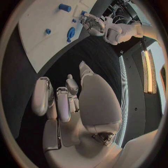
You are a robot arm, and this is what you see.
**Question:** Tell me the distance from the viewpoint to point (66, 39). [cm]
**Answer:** 21.9 cm.

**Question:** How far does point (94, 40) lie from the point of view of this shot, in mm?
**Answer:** 1130 mm.

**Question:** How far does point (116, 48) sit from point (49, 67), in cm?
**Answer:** 309.0 cm.

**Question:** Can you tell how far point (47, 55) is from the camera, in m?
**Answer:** 0.167 m.

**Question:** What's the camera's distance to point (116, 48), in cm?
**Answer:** 196.9 cm.

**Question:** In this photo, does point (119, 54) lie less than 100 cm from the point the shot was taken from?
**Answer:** No.

